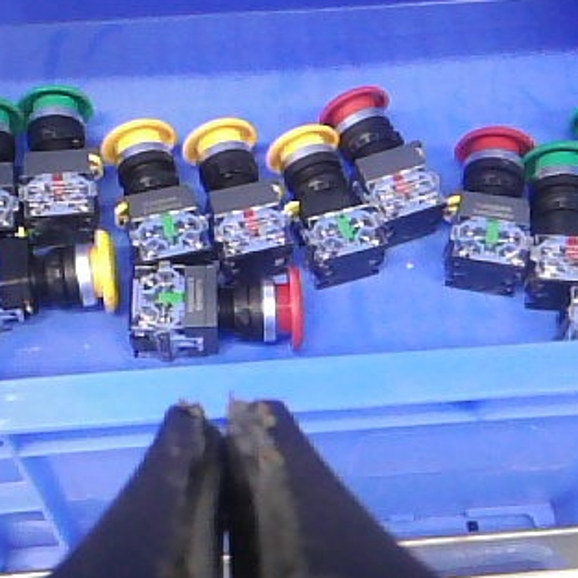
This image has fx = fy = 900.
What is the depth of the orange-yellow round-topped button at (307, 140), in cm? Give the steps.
True size ~ 3.6 cm
Opposite edges: (266, 159), (333, 129)
Apparent size = sqrt((333 - 266)**2 + (159 - 129)**2) = 73 px
Distance = focal length * true size / apparent size = 900 * 3.6 / 73 = 44.4 cm
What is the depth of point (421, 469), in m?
0.311
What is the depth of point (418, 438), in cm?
28.2
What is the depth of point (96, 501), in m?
0.317
